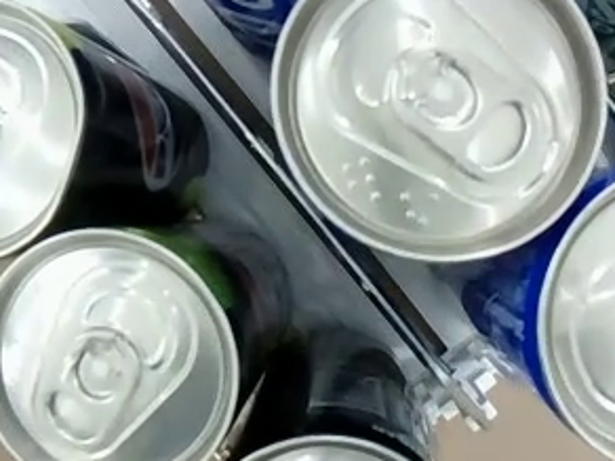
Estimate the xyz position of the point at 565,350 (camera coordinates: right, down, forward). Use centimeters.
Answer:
(4.0, 1.8, 11.3)

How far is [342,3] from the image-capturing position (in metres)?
0.114

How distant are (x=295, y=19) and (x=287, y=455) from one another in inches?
2.95

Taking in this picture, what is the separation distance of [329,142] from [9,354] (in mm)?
75

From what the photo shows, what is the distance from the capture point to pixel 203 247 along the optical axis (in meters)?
0.156

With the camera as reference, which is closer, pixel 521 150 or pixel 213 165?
pixel 521 150

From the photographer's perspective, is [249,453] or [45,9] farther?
[45,9]

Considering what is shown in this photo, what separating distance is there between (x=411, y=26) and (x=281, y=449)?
76mm

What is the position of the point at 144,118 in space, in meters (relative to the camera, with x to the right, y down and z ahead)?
(-0.038, -0.026, 0.174)

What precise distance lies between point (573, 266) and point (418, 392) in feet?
0.485

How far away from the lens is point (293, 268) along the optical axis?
0.255 m

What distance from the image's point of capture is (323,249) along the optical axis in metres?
0.254

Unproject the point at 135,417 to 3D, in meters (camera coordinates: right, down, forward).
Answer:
(-0.032, 0.035, 0.136)

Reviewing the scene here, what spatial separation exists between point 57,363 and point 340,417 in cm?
5.5

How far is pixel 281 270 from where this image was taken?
0.239 m

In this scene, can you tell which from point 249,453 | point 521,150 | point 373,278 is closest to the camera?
point 521,150

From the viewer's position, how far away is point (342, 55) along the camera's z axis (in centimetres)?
11.4

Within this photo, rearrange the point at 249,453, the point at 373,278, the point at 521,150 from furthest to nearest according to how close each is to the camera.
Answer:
the point at 373,278 > the point at 249,453 > the point at 521,150

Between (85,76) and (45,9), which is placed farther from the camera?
(45,9)

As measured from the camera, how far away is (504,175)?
0.112 meters

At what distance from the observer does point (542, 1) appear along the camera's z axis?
0.114 metres

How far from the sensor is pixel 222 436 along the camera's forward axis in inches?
5.22
